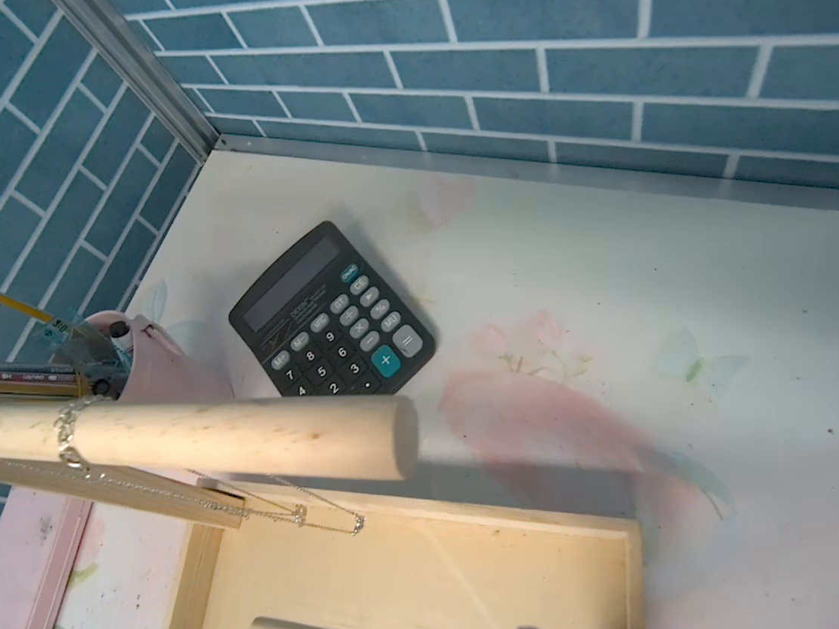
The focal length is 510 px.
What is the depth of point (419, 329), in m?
0.388
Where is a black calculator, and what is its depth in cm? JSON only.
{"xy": [332, 333], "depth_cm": 40.8}
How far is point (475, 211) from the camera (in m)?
0.421
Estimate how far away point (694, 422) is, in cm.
30.7
